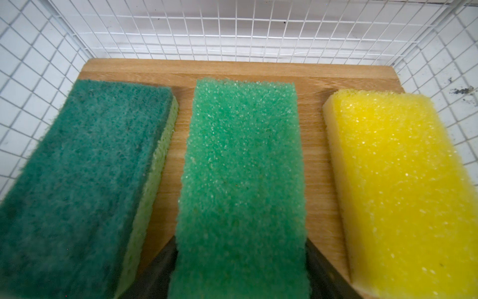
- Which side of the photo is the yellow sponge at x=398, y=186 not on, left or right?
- left
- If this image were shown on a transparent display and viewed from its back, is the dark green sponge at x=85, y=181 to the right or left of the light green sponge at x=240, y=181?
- right
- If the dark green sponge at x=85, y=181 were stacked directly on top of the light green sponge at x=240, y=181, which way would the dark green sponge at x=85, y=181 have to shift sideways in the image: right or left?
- right
